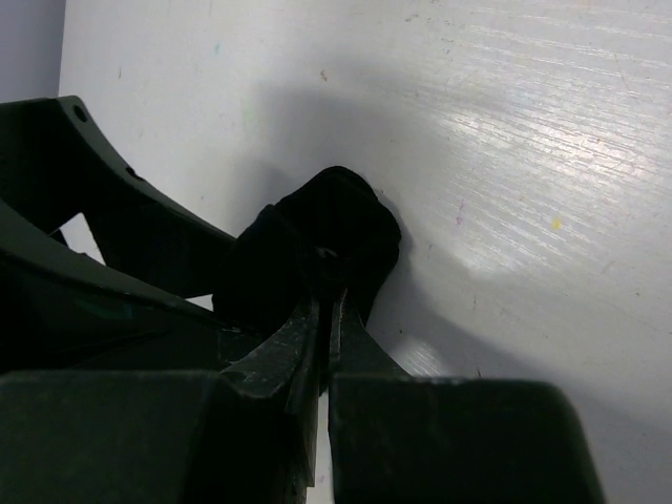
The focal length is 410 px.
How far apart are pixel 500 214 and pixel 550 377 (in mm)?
52

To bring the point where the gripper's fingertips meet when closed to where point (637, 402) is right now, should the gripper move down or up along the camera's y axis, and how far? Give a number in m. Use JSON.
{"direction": "down", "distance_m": 0.022}

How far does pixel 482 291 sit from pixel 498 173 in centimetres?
3.9

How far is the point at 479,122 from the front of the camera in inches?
5.43

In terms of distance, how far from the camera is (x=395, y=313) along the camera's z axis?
0.16 meters

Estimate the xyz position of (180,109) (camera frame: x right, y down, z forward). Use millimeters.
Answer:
(-116, -99, 290)

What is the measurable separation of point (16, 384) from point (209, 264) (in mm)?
169

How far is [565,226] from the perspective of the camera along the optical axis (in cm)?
12.0

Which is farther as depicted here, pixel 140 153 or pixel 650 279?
pixel 140 153

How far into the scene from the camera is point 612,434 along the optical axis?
113 mm

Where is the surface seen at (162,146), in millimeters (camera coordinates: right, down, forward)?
(-138, -78, 312)

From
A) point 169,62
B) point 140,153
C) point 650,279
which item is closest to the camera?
point 650,279

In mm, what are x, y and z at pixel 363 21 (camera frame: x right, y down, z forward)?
(8, -96, 172)

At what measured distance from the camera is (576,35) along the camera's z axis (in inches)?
4.60

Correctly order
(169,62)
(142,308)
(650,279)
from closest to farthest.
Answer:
1. (650,279)
2. (142,308)
3. (169,62)

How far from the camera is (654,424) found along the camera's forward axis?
106mm

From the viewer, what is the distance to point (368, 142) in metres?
0.17

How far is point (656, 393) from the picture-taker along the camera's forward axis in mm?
106

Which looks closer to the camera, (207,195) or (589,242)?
(589,242)

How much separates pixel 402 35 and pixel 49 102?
0.14 m

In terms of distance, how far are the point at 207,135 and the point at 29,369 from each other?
17.5 cm

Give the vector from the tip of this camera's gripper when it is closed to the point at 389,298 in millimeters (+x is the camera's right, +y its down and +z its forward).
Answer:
(23, 1, 16)

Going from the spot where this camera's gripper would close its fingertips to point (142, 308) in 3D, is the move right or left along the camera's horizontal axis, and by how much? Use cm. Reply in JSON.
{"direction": "left", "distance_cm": 5.9}

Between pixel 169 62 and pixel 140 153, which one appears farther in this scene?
pixel 140 153

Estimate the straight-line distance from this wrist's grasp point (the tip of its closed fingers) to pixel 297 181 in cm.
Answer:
7.7

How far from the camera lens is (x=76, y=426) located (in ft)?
0.10

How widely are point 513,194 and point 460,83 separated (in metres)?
0.04
